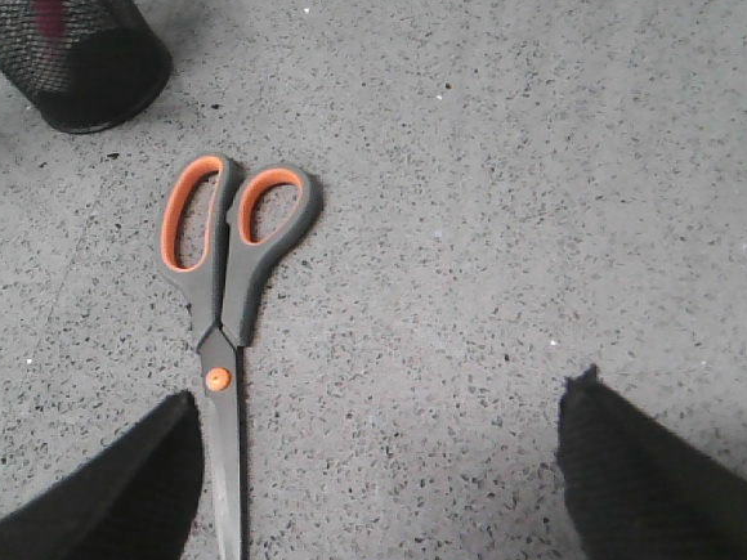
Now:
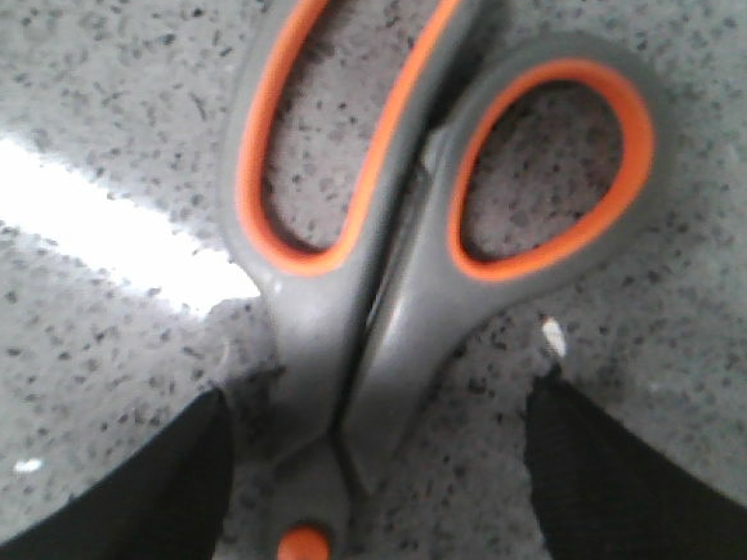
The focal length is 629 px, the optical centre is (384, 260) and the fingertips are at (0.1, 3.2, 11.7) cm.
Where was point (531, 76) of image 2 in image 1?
[256, 181]
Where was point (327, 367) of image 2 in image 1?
[208, 298]
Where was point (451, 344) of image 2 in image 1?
[252, 269]
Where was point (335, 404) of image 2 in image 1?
[215, 311]
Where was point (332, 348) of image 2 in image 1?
[208, 290]
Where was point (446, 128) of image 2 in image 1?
[232, 206]
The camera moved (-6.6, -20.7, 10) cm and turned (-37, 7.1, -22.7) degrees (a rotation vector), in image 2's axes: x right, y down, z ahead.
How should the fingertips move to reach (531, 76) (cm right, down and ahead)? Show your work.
Same point in image 1: (256, 181)
Lens distortion: small
Corrected for the turn = (256, 181) rotated by (37, -7.1, 22.7) degrees = (266, -451)
Disparity in y = -451 - 76 = -527 px
Pixels from centre = -451 - 260 = -711 px
Depth = (focal length · move down - pixels from centre · move ahead) / disparity = (629 · (-20.7) - (-711) · 10) / (-527) = (-13020.3 - (-7110)) / (-527) = -5910.3 / (-527) = 11.2 cm
Right of the camera = (x - centre x) · depth / focal length = (531 - 384) · 11.2 / 629 = 2.6 cm
Down from the camera = (y - centre y) · depth / focal length = (76 - 260) · 11.2 / 629 = -3.3 cm
Offset = (right, down, depth) - fingertips = (2.6, -3.3, 11.2) - (0.1, 3.2, 11.7) = (2.5, -6.5, -0.5) cm
Between the fingers? no
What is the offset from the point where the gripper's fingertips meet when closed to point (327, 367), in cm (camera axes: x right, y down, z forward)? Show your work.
Same point in image 1: (208, 298)
Lens distortion: small
Corrected for the turn = (208, 298) rotated by (37, -7.1, 22.7) degrees = (160, -279)
Disparity in y = -279 - 367 = -646 px
Pixels from centre = -279 - 260 = -539 px
Depth = (focal length · move down - pixels from centre · move ahead) / disparity = (629 · (-20.7) - (-539) · 10) / (-646) = (-13020.3 - (-5390)) / (-646) = -7630.3 / (-646) = 11.8 cm
Right of the camera = (x - centre x) · depth / focal length = (327 - 384) · 11.8 / 629 = -1.1 cm
Down from the camera = (y - centre y) · depth / focal length = (367 - 260) · 11.8 / 629 = 2.0 cm
Offset = (right, down, depth) - fingertips = (-1.1, 2.0, 11.8) - (0.1, 3.2, 11.7) = (-1.2, -1.2, 0.1) cm
Between the fingers? maybe
